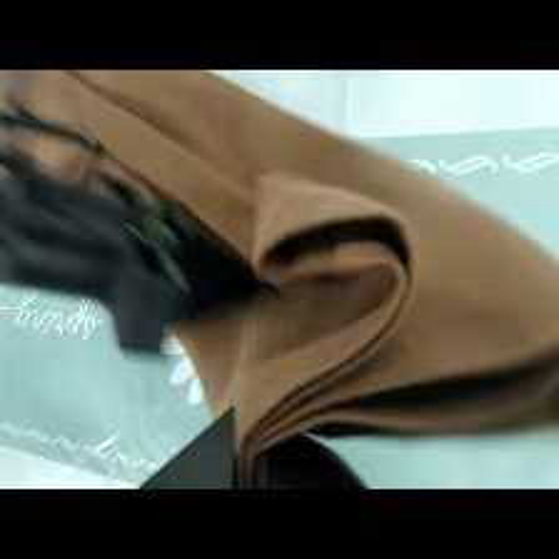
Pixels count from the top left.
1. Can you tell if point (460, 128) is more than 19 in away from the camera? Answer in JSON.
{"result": false}
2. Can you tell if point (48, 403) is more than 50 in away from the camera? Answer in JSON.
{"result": false}
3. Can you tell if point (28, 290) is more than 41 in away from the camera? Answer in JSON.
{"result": false}
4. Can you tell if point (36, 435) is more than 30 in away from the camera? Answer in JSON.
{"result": false}
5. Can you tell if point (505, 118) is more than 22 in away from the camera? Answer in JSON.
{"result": false}
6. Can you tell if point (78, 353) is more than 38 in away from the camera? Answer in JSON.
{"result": false}
